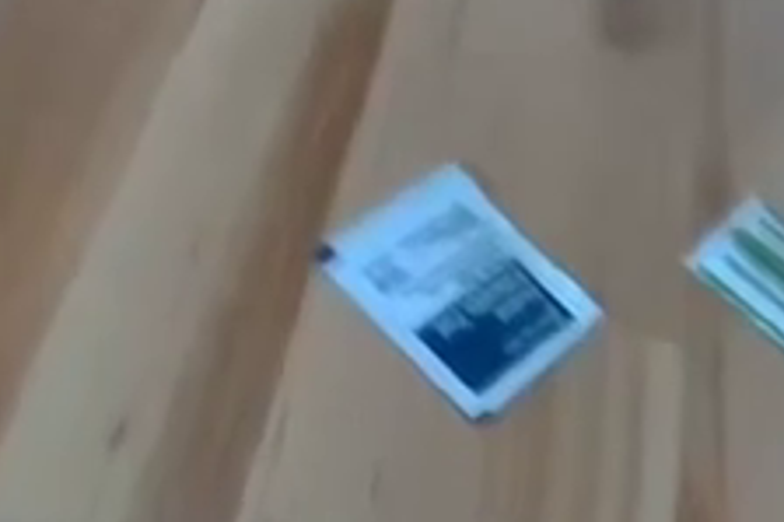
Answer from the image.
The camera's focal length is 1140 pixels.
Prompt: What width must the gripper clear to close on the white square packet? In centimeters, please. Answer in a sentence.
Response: Width-wise, the white square packet comes in at 5.1 centimetres.

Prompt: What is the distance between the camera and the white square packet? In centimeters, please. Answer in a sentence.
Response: The distance between the camera and the white square packet comes out to 24.9 centimetres.

